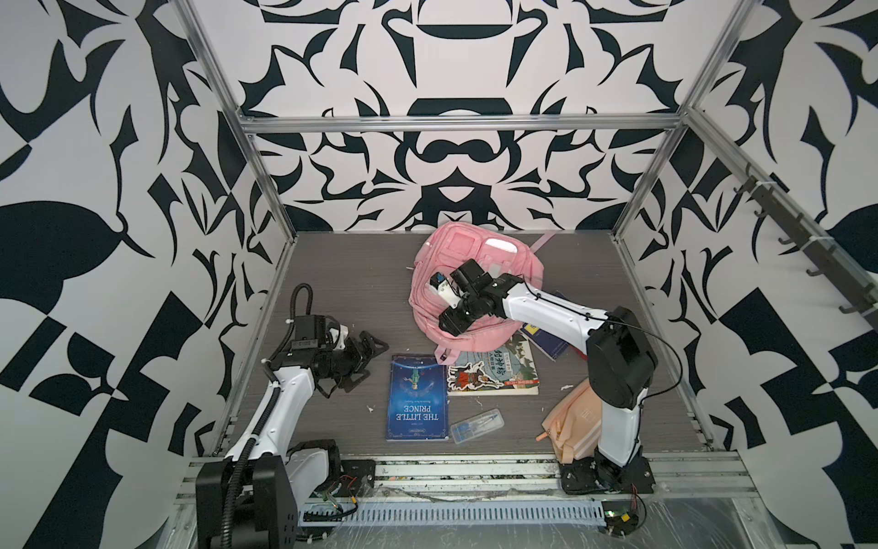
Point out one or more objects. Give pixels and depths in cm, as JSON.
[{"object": "aluminium frame crossbar", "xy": [246, 124], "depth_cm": 95.0}, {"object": "small circuit board front", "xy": [621, 517], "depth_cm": 71.4}]
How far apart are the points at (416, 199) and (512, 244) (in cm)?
35.8
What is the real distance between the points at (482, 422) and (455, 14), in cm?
93.8
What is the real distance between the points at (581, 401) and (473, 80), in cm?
84.6
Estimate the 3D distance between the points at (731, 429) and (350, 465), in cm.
87.5
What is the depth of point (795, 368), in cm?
65.5
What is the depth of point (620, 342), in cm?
56.1
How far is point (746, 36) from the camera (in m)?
0.778
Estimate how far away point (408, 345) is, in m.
0.962
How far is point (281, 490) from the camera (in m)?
0.415
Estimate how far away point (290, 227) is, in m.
1.260
